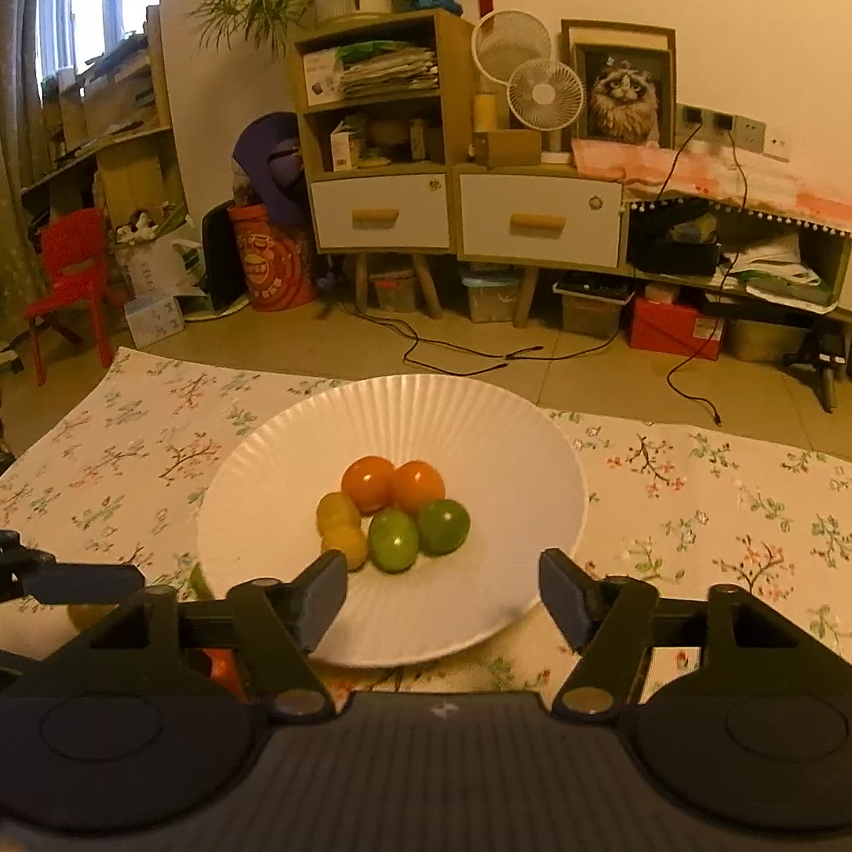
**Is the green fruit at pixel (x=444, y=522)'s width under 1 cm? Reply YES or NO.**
NO

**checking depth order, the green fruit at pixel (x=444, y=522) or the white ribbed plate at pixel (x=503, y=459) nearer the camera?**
the green fruit

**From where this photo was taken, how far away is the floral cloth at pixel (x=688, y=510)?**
approximately 26.8 cm

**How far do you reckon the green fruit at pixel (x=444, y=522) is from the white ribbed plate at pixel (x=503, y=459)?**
approximately 6.2 cm

